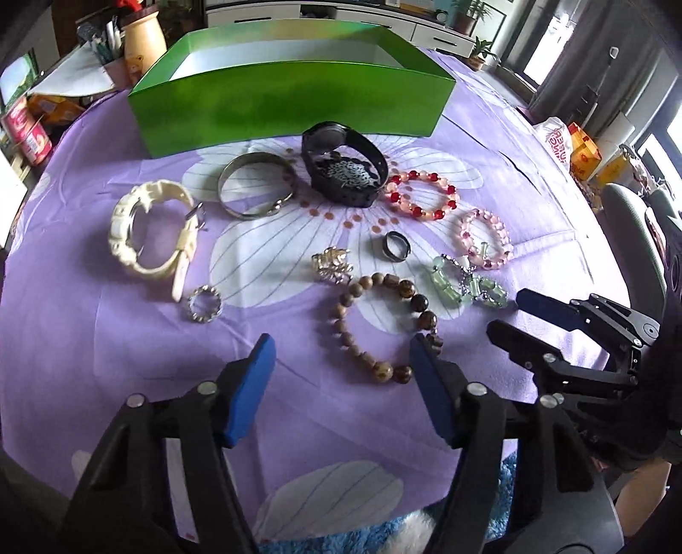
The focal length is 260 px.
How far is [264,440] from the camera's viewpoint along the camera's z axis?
0.363ft

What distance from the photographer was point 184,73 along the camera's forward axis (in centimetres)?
21.7

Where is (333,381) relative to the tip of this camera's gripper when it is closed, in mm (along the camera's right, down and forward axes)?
(-4, 25, 1)

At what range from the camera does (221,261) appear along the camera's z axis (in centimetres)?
15.0

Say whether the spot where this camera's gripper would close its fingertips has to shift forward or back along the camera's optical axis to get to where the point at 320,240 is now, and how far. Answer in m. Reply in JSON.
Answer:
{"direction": "forward", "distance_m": 0.037}

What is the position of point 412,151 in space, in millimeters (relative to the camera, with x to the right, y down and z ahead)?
(67, -111, 223)

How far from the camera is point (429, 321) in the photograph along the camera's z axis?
14.8 cm

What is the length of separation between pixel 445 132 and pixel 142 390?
356 millimetres

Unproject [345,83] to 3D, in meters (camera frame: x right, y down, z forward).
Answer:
(0.003, -0.144, 0.166)

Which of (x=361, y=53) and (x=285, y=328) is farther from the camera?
(x=361, y=53)

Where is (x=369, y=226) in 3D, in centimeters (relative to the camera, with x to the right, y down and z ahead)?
(2.0, -3.0, 17.8)

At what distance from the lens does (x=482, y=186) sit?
220mm

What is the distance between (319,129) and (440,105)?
0.406ft

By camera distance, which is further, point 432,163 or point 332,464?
point 432,163

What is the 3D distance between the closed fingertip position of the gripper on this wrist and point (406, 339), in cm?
4.3

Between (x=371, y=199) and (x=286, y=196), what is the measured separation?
0.060 m

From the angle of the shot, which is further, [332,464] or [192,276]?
[192,276]

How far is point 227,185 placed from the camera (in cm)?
17.6

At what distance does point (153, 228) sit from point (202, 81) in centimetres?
11.2

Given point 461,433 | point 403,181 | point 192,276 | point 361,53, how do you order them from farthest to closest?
point 361,53, point 403,181, point 192,276, point 461,433

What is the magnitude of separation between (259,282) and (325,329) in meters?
0.047

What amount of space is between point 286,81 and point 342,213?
11.1 cm

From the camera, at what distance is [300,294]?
15.0 cm

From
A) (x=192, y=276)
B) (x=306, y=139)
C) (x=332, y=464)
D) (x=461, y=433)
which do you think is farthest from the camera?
(x=306, y=139)

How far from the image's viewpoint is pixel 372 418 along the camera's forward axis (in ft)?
0.407

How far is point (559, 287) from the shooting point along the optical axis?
0.610 feet

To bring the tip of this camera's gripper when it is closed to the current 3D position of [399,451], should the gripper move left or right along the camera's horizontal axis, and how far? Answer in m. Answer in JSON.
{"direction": "right", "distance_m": 0.032}
